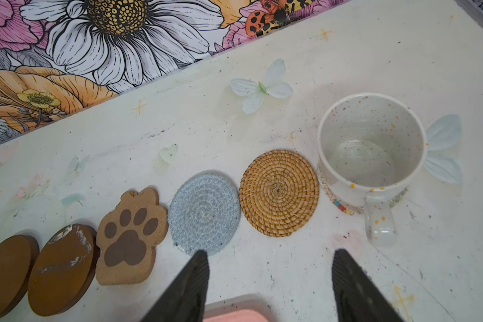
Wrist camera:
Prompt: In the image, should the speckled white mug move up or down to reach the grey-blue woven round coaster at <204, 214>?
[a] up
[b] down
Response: [b]

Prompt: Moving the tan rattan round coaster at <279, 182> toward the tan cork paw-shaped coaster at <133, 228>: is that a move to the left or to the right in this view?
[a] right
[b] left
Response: [b]

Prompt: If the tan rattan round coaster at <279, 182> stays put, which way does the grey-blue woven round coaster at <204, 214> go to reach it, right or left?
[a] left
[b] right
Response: [b]

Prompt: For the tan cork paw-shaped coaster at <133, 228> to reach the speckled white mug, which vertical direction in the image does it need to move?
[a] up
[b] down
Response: [a]

